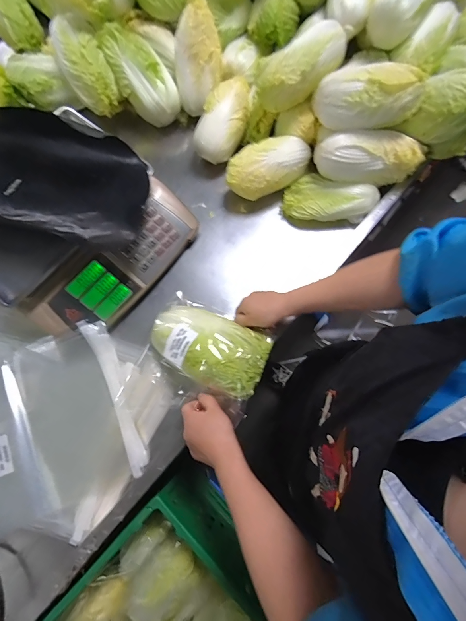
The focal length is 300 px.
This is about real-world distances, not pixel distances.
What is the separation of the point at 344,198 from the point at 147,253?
39.0 cm

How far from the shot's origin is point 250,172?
57.0 cm

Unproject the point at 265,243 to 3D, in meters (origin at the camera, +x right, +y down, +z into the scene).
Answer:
(0.068, -0.140, 0.632)

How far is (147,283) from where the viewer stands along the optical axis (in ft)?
1.866

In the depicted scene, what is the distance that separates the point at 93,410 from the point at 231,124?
606mm

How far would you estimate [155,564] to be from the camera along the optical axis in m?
0.489

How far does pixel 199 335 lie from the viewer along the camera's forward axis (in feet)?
1.519

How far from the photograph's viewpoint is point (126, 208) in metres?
0.541

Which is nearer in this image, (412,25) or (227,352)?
(227,352)

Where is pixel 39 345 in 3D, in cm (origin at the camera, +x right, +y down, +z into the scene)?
(-33.6, 6.0, 52.3)

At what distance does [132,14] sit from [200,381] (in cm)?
81.2

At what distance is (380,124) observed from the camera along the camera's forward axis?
0.523 meters

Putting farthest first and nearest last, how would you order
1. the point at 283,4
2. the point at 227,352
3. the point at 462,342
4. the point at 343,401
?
1. the point at 283,4
2. the point at 227,352
3. the point at 343,401
4. the point at 462,342

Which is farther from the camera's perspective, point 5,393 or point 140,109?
point 140,109

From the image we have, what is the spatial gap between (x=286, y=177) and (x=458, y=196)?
138.3cm

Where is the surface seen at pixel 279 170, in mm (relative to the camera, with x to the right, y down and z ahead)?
(89, -270, 581)

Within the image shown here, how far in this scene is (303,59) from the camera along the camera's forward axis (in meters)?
0.526

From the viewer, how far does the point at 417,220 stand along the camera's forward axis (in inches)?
55.55

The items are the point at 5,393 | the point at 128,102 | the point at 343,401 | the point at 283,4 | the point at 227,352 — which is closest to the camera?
the point at 343,401

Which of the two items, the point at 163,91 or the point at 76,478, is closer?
the point at 76,478

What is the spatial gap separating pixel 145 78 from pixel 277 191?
1.169ft

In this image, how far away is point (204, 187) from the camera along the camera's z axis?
0.656 m

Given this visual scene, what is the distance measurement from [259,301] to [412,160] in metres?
0.388
